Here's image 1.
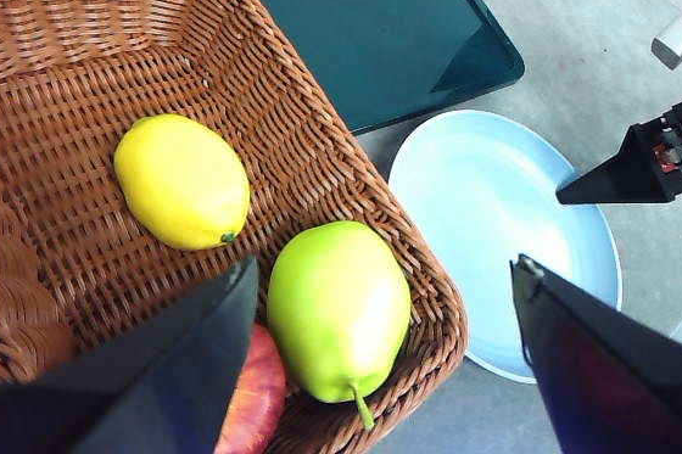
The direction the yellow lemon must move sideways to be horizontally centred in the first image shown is right.
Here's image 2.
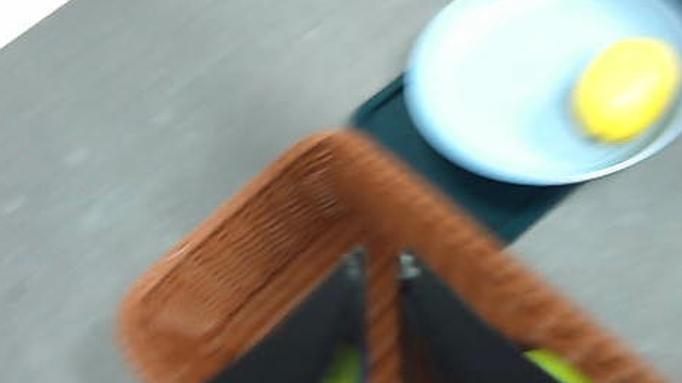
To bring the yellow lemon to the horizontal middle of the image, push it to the left.
